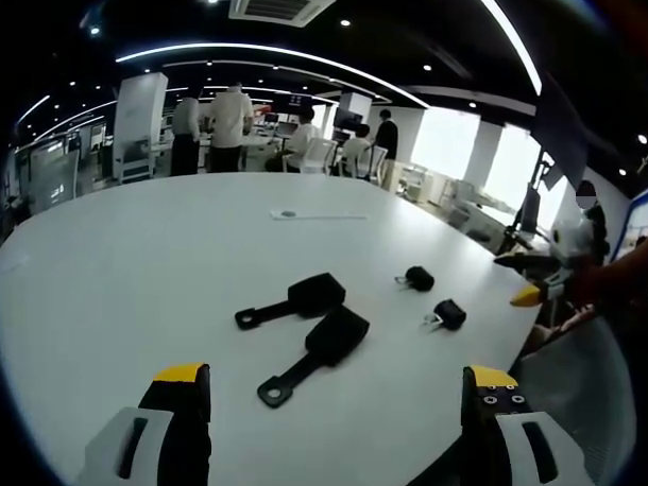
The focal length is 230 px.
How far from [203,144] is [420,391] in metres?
3.409

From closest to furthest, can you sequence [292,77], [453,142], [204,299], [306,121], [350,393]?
[350,393] < [204,299] < [306,121] < [453,142] < [292,77]

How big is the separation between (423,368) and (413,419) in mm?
82

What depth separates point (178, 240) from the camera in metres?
0.422

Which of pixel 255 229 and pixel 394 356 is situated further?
pixel 255 229

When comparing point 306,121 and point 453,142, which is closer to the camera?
point 306,121

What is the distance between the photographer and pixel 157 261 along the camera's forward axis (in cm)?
34.5

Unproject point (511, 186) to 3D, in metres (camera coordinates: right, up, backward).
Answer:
(3.579, 1.196, -3.124)

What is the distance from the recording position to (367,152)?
2.917 meters

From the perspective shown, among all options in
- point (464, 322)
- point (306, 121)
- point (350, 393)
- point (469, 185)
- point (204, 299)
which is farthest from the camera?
point (306, 121)

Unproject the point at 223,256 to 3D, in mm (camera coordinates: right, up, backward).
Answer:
(-193, -23, -402)

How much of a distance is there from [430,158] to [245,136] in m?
4.084

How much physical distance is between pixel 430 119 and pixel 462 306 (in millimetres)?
5713

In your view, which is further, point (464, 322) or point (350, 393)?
point (464, 322)

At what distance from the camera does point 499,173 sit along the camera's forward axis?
3.311m

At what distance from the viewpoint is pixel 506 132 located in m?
2.998

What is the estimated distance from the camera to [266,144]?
9.723ft

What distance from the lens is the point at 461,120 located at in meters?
3.833

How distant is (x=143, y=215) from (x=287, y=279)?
49.7 cm

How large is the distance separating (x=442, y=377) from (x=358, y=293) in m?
0.199

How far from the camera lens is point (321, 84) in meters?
5.393

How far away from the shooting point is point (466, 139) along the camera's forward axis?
381.2cm

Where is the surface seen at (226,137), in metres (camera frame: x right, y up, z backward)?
(-1.176, 1.292, -2.326)
